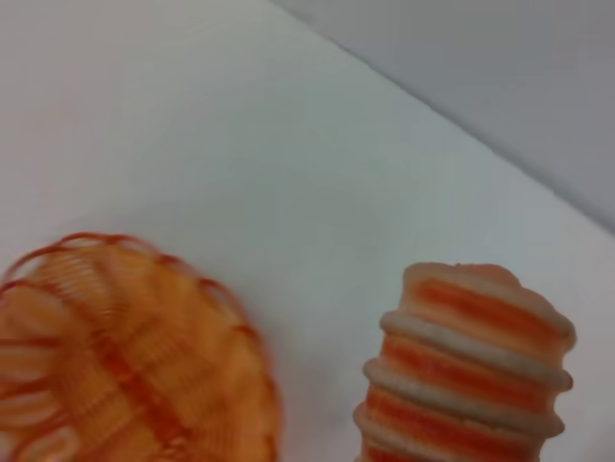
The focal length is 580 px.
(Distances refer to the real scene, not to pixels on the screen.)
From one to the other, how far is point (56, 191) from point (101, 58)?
0.13 metres

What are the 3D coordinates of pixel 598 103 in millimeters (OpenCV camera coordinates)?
(161, -73, 333)

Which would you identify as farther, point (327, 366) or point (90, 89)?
point (90, 89)

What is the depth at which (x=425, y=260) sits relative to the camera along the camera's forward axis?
15.07 inches

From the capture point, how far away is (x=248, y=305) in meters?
0.37

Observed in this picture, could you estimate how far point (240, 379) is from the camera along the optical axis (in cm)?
33.8

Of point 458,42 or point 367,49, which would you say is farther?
point 367,49

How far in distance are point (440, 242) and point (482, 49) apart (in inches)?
4.93

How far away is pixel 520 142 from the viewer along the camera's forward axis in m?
0.40

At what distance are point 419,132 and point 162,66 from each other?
0.696ft

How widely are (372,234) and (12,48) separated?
34.0 cm

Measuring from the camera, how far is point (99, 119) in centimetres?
44.5

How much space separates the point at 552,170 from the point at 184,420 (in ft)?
0.93

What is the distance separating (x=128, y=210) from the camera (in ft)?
1.33

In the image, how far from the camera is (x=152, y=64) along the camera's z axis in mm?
473

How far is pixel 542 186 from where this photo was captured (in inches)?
16.21

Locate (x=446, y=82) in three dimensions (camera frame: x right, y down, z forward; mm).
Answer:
(94, -107, 417)

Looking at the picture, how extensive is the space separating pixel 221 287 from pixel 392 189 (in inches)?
5.44

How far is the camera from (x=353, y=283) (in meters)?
0.38

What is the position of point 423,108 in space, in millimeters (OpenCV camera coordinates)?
(84, -95, 449)
